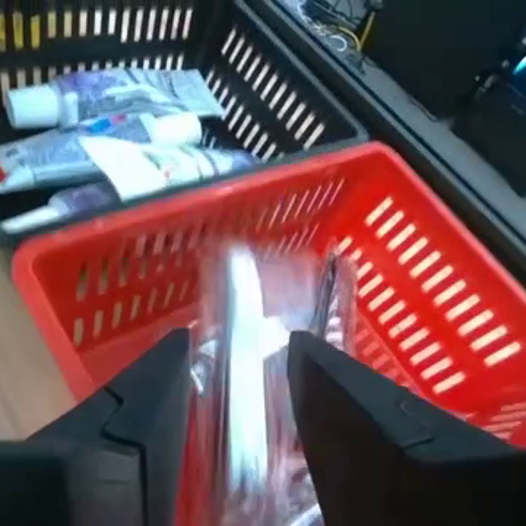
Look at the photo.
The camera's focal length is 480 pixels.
Follow the gripper's pointing line: does it get within 2 inches of the red basket at 428,314? Return a boolean. Answer: False
What's the distance from my viewpoint to the red basket at 428,314? Answer: 7.4 inches
